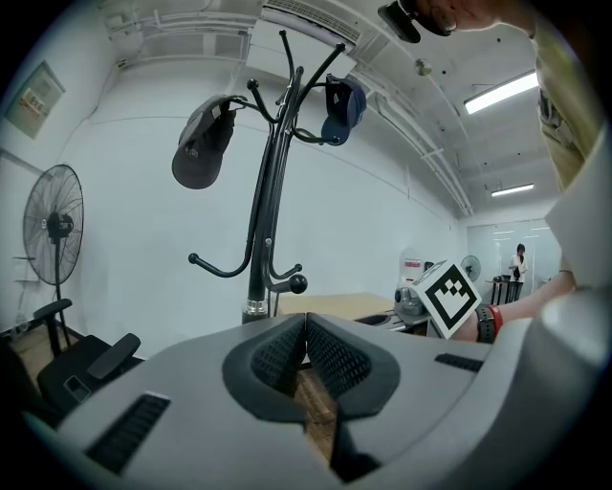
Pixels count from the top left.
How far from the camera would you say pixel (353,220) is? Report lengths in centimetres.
149.4 cm

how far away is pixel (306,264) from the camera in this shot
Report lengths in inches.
49.5 in

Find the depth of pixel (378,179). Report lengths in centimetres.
171.1 cm

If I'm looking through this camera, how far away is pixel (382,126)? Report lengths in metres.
1.863 m

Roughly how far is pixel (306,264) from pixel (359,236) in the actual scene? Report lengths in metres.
0.678 m

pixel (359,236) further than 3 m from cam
No

